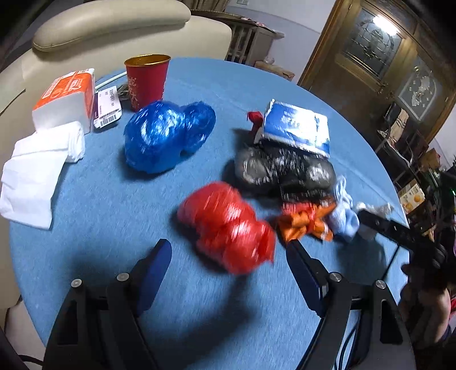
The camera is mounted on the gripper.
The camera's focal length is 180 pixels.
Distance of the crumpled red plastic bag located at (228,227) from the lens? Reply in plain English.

The crumpled red plastic bag located at (228,227) is at a depth of 11.3 cm.

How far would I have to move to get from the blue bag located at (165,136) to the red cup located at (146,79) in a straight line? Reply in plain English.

The vector from the blue bag located at (165,136) to the red cup located at (146,79) has a length of 12.4 cm.

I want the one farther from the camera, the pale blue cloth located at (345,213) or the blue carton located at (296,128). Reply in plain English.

Comparing the blue carton located at (296,128) and the pale blue cloth located at (345,213), the more distant object is the blue carton.

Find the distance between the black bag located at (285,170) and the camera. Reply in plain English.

The black bag located at (285,170) lies at roughly 16.1 cm from the camera.

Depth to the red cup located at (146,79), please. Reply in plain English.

From where the picture was taken, the red cup located at (146,79) is about 17.6 cm away.

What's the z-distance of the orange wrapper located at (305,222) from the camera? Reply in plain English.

Relative to the camera, the orange wrapper located at (305,222) sits at a depth of 15.0 cm.

